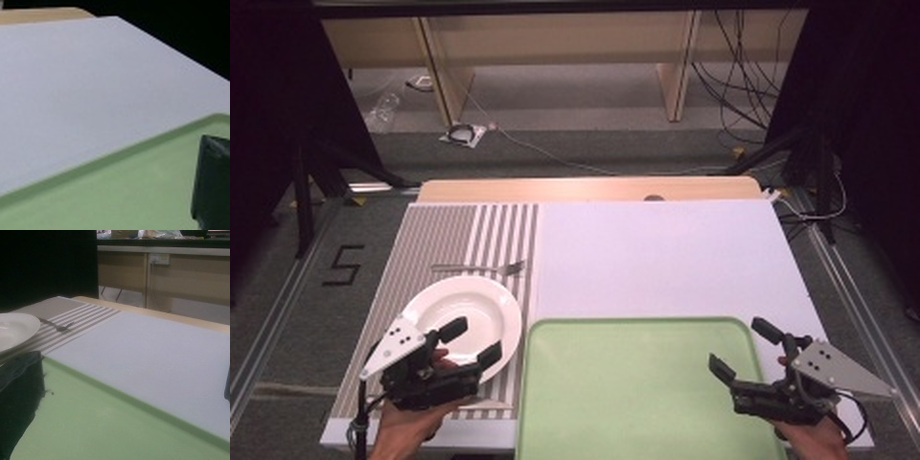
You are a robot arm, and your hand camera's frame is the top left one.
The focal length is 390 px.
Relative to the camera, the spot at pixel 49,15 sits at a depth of 72.6 centimeters.
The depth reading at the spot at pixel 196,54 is 104.1 centimeters.
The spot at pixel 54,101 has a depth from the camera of 43.5 centimeters.
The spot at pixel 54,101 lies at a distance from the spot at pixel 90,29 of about 27.3 centimeters.
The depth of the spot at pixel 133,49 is 65.9 centimeters.
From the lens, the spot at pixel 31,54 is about 51.7 centimeters away.
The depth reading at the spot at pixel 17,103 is 40.6 centimeters.
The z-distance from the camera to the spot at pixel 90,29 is 67.3 centimeters.
